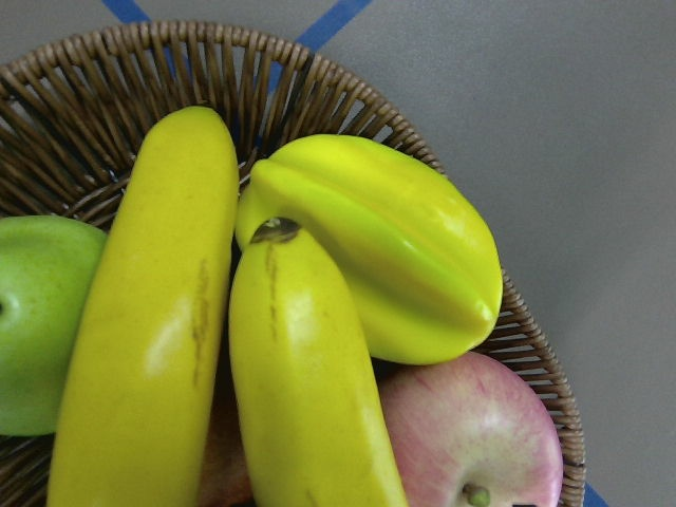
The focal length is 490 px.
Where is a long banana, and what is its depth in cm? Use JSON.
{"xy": [139, 385], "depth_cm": 12.8}
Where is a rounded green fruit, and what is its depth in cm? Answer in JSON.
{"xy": [50, 254], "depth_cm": 14.6}
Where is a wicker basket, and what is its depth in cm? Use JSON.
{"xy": [82, 97], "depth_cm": 18.5}
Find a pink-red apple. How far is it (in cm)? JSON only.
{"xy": [472, 433], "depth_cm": 16.4}
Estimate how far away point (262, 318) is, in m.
0.134
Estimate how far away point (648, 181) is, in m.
0.258
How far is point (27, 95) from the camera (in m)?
0.175
